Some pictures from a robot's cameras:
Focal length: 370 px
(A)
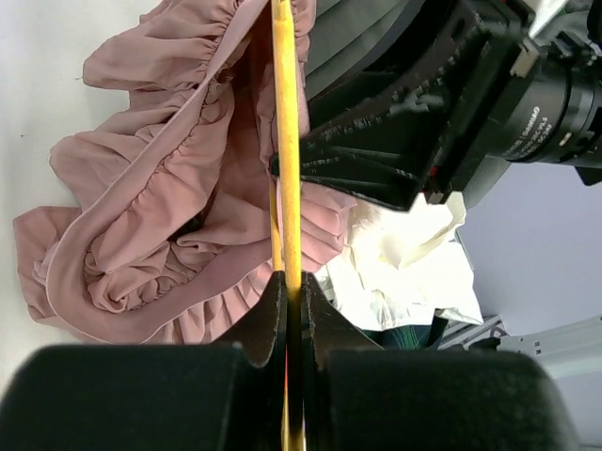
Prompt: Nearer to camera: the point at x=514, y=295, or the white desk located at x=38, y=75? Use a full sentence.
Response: Looking at the point at x=514, y=295 and the white desk located at x=38, y=75, the camera sits closer to the white desk located at x=38, y=75.

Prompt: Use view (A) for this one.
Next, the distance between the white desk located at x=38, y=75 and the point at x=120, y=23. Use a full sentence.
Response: distance from the white desk located at x=38, y=75 to the point at x=120, y=23 is roughly 158 millimetres

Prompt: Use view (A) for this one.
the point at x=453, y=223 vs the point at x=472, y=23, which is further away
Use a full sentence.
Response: Depth comparison of the point at x=453, y=223 and the point at x=472, y=23: the farther is the point at x=453, y=223.

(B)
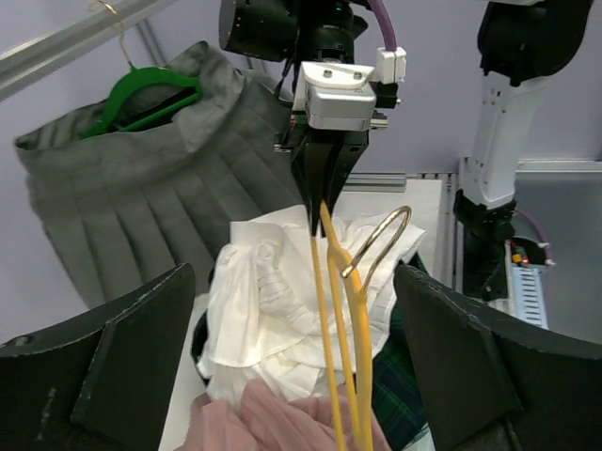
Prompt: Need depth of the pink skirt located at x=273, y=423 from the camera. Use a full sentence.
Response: The distance from the camera to the pink skirt located at x=273, y=423 is 390 millimetres.

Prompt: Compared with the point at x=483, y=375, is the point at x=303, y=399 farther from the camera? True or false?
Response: True

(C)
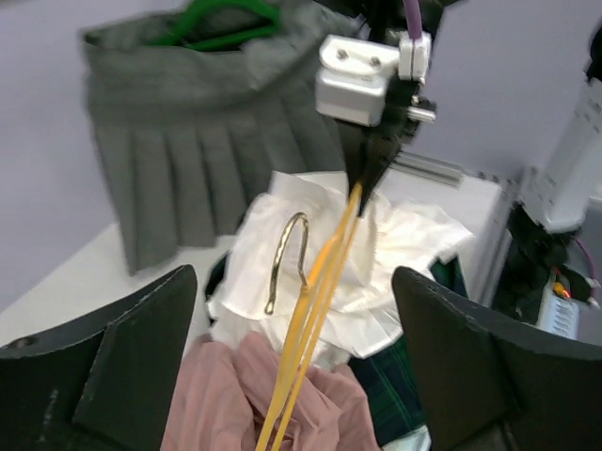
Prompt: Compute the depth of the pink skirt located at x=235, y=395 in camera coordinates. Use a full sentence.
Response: The distance between the lens and the pink skirt located at x=235, y=395 is 385 millimetres.

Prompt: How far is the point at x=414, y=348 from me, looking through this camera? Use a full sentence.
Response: The point at x=414, y=348 has a depth from the camera of 130 millimetres.

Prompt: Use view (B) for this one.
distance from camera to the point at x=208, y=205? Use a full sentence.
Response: The distance from the camera to the point at x=208, y=205 comes out to 631 millimetres.

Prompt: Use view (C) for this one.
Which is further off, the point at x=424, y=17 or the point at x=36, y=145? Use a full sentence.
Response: Comparing the point at x=424, y=17 with the point at x=36, y=145, the object at greater depth is the point at x=36, y=145.

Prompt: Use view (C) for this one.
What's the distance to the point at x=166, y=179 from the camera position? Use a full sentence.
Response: The distance between the lens and the point at x=166, y=179 is 578 millimetres.

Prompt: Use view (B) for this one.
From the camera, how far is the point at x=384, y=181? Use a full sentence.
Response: As far as I can tell, the point at x=384, y=181 is 866 millimetres from the camera.

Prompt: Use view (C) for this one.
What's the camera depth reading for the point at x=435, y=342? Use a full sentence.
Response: The distance between the lens and the point at x=435, y=342 is 108 millimetres.

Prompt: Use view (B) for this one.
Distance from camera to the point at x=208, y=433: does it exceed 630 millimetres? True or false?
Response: False

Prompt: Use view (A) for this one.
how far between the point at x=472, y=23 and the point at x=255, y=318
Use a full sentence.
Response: Measured in 3D, the distance from the point at x=472, y=23 to the point at x=255, y=318 is 133 millimetres.

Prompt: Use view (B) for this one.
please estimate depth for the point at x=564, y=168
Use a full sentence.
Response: Seen from the camera, the point at x=564, y=168 lies at a depth of 787 millimetres.

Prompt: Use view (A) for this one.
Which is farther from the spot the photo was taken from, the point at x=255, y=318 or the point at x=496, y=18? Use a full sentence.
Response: Of the point at x=255, y=318 and the point at x=496, y=18, the one sitting further away is the point at x=496, y=18.

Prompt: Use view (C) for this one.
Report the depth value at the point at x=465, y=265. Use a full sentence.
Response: From where the picture was taken, the point at x=465, y=265 is about 657 millimetres away.

